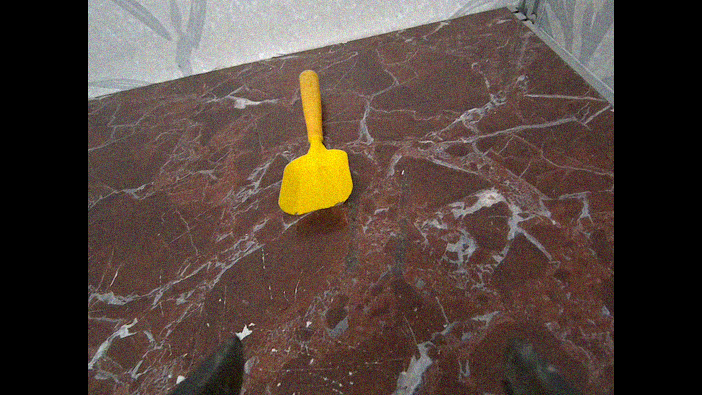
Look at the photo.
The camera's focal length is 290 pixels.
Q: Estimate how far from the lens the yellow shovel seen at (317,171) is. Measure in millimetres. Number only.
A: 308
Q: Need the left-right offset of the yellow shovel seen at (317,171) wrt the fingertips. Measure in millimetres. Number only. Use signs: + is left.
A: 51
